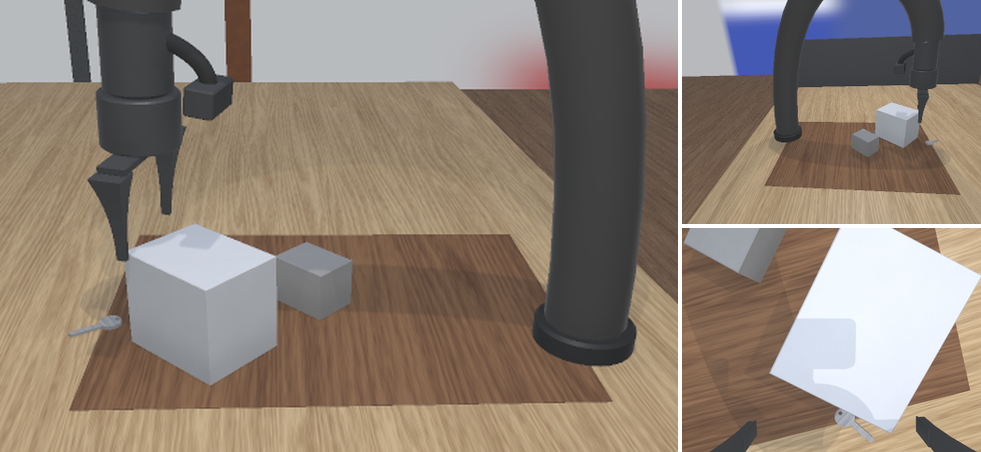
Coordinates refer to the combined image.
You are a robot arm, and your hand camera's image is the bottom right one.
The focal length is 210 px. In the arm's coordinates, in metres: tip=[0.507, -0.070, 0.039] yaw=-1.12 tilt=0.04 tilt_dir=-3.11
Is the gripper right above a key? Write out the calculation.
Key: pixel (850, 421)
Spot straight below the gripper: (835, 379)
Gap right in the image ≈ 0.014 m
Gap up in the image ≈ -0.042 m
Image right, in the arm's axes = (cos(yaw), sin(yaw)) = (cos(-1.12), sin(-1.12)) = (0.436, -0.900)
Image up, in the arm's axes = (-sin(yaw), cos(yaw)) = (0.900, 0.436)
Move = gap right * image right + gap up * image up = 0.014 * (0.436, -0.900) + (-0.042) * (0.900, 0.436) = (-0.032, -0.031) m
New position = tip + move = (0.507, -0.070) + (-0.032, -0.031) = (0.475, -0.101) m
Distance to move = sqrt((-0.032)^2 + (-0.031)^2) = 0.045 m
Lined up (within 0.02 m)? 0.045 >= 0.02, so no
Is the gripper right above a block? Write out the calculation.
Block: pixel (738, 247)
Spot straight below the gripper: (835, 379)
Gap right in the image ≈ -0.068 m
Gap up in the image ≈ 0.114 m
Image right, in the arm's axes = (cos(yaw), sin(yaw)) = (cos(-1.12), sin(-1.12)) = (0.436, -0.900)
Image up, in the arm's axes = (-sin(yaw), cos(yaw)) = (0.900, 0.436)
Move = gap right * image right + gap up * image up = -0.068 * (0.436, -0.900) + 0.114 * (0.900, 0.436) = (0.073, 0.111) m
New position = tip + move = (0.507, -0.070) + (0.073, 0.111) = (0.580, 0.041) m
Distance to move = sqrt(0.073^2 + 0.111^2) = 0.133 m
Lined up (within 0.02 m)? 0.133 >= 0.02, so no
